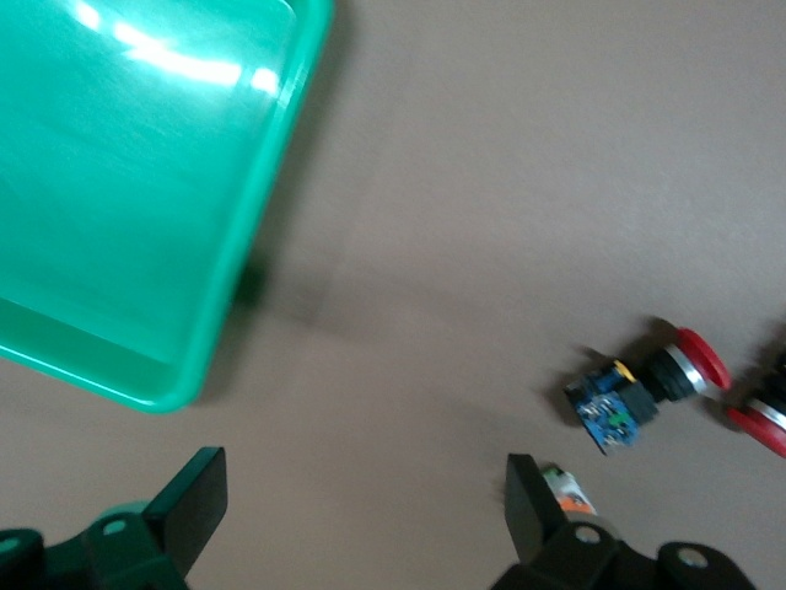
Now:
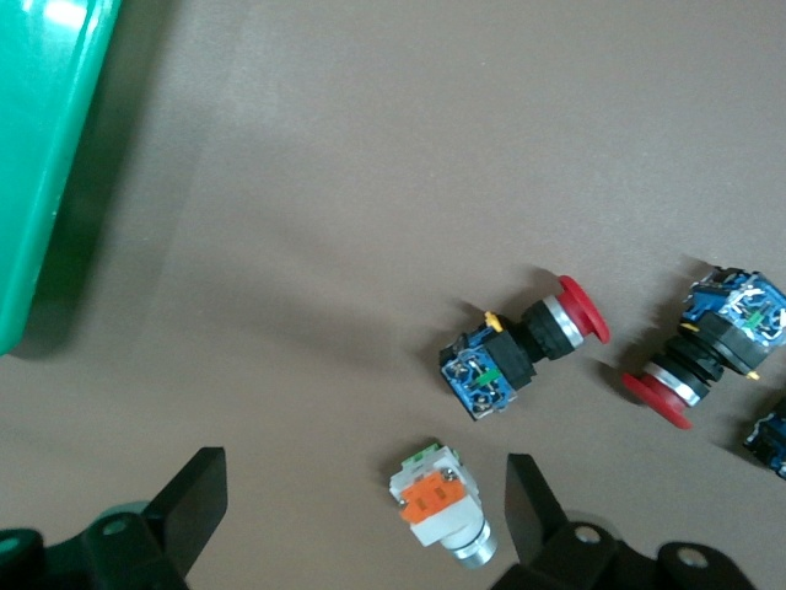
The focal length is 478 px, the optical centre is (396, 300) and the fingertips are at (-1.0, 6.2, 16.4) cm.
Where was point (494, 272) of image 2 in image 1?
[614, 321]
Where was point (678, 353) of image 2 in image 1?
[781, 391]
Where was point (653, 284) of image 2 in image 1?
[757, 329]
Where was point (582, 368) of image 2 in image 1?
[698, 406]
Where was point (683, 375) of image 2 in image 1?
out of view
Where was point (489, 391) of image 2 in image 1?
[618, 430]
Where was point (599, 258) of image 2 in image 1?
[711, 308]
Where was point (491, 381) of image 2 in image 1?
[621, 421]
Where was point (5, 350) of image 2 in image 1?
[183, 404]
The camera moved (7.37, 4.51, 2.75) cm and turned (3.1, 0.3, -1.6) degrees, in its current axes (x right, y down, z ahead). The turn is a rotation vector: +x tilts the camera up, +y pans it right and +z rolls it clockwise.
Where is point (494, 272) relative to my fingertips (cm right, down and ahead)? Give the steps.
Match in image 1: (614, 321)
Lens distortion: small
Corrected for the turn = (614, 321) rotated by (-3.1, -0.3, 1.6) degrees = (611, 353)
Shift in x = 611 - 494 = 117 px
Pixels from centre = 611 - 396 = 215 px
Depth = (focal length · move right - pixels from centre · move ahead) / shift = (478 · 7.37 - 215 · 2.75) / 117 = (3522.86 - 591.25) / 117 = 2931.61 / 117 = 25.1 cm
Right of the camera = (x - centre x) · depth / focal length = (494 - 396) · 25.1 / 478 = 5.1 cm
Down from the camera = (y - centre y) · depth / focal length = (272 - 300) · 25.1 / 478 = -1.5 cm
Offset = (right, down, depth) - fingertips = (5.1, -1.5, 25.1) - (-1.0, 6.2, 16.4) = (6.1, -7.7, 8.7) cm
Between the fingers? no
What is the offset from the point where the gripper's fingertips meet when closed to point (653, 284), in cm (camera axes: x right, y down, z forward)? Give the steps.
Match in image 1: (757, 329)
Lens distortion: small
Corrected for the turn = (757, 329) rotated by (-3.1, -0.3, 1.6) degrees = (754, 365)
Shift in x = 754 - 653 = 101 px
Pixels from centre = 754 - 396 = 358 px
Depth = (focal length · move right - pixels from centre · move ahead) / shift = (478 · 7.37 - 358 · 2.75) / 101 = (3522.86 - 984.5) / 101 = 2538.36 / 101 = 25.1 cm
Right of the camera = (x - centre x) · depth / focal length = (653 - 396) · 25.1 / 478 = 13.5 cm
Down from the camera = (y - centre y) · depth / focal length = (284 - 300) · 25.1 / 478 = -0.8 cm
Offset = (right, down, depth) - fingertips = (13.5, -0.8, 25.1) - (-1.0, 6.2, 16.4) = (14.5, -7.0, 8.7) cm
Between the fingers? no
